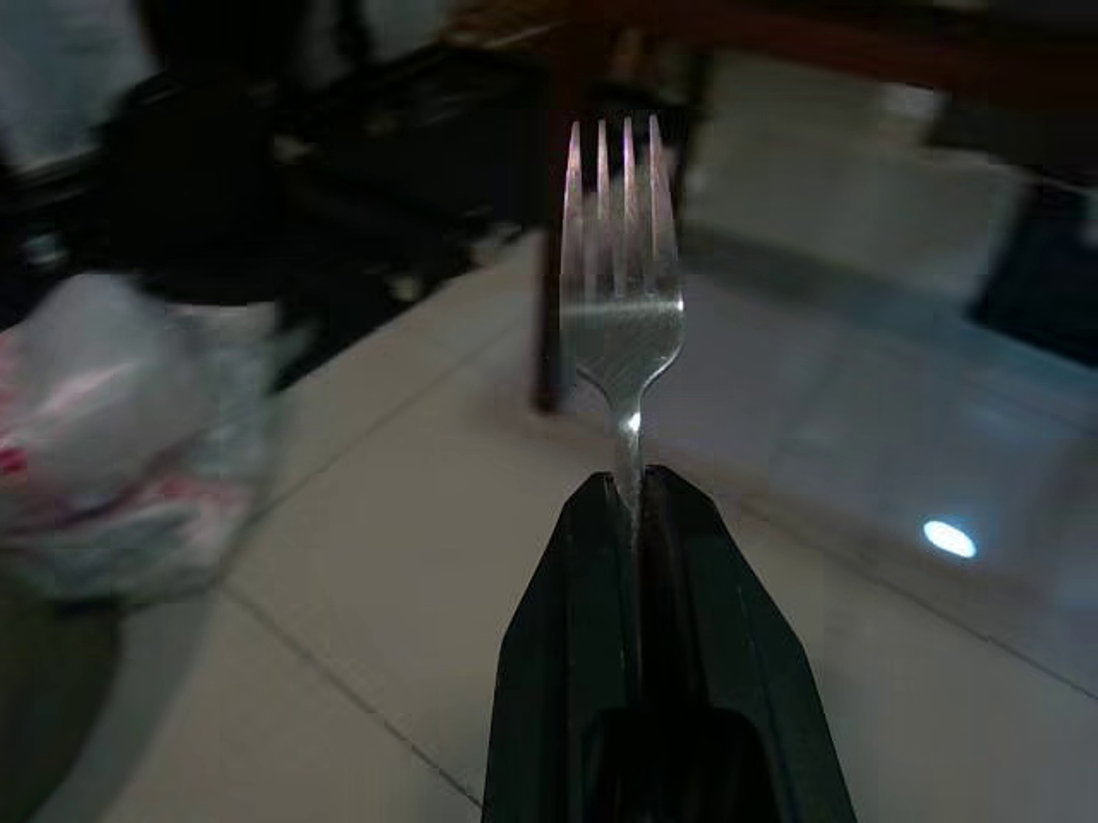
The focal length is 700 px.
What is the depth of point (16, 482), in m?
0.77
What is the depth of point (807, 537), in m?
0.98
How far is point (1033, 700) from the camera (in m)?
0.83
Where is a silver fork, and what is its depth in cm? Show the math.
Pixel: (620, 270)
Edges: (561, 337), (681, 327)
Span in pixels = sqrt((681 - 561)^2 + (337 - 327)^2) = 120 px
Actual span ≈ 2.0 cm
Depth = focal length * actual span / span in pixels = 700 * 2.0 / 120 = 11.7 cm
